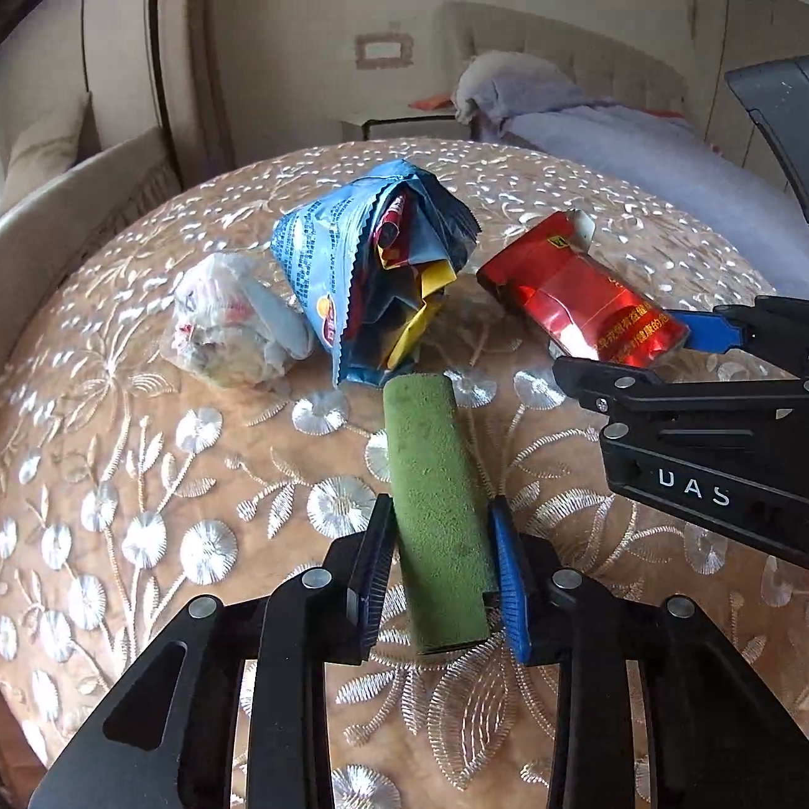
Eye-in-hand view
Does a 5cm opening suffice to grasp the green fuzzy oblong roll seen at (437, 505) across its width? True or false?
true
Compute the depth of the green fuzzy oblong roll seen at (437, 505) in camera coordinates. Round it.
roughly 4in
